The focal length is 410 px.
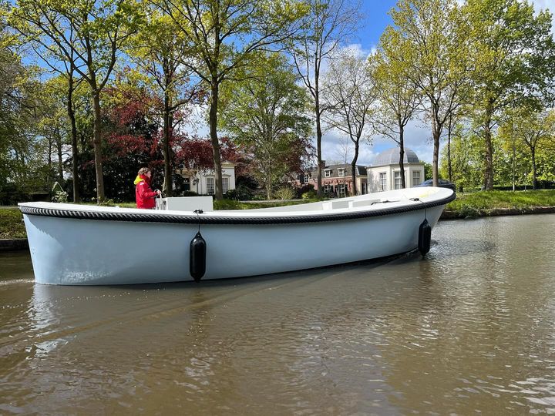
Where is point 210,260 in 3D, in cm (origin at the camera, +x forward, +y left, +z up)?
(580, 95, -74)

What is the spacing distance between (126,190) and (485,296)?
2359 centimetres

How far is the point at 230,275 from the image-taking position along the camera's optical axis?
6078 millimetres

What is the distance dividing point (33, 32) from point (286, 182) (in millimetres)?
21607

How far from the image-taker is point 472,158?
55219 millimetres

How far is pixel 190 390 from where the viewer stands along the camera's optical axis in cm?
265

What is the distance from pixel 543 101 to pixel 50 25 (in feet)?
87.4

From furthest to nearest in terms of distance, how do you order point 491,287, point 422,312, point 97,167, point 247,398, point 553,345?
point 97,167 > point 491,287 > point 422,312 > point 553,345 > point 247,398

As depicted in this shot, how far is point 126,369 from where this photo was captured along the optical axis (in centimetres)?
302

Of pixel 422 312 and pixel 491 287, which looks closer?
pixel 422 312

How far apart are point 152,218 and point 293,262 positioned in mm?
2356

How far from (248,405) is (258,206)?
1514 cm

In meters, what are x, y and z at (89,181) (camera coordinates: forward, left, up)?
(24.33, 11.04, 1.56)

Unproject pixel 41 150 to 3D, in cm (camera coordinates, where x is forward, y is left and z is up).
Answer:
(1672, 955, 232)

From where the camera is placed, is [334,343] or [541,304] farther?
[541,304]

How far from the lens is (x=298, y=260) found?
655 centimetres

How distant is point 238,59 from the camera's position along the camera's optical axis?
622 inches

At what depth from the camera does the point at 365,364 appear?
302 cm

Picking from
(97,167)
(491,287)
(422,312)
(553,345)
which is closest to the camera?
(553,345)

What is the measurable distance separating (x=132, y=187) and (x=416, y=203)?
2102 cm

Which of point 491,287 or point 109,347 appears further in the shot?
point 491,287

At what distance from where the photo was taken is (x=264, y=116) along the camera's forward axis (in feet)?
110

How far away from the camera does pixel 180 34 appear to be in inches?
595
